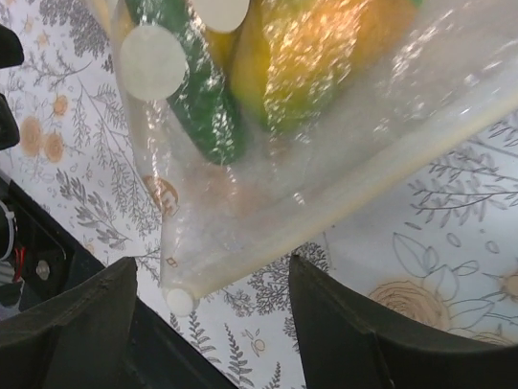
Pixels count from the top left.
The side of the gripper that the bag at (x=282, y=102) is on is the right.
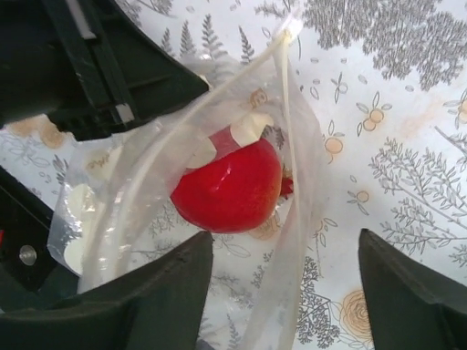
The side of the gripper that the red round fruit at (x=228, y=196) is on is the left.
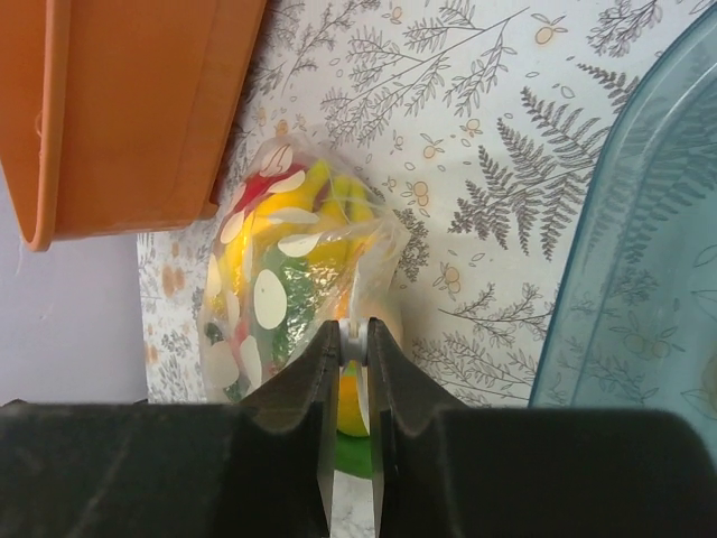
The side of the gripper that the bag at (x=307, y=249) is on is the left.
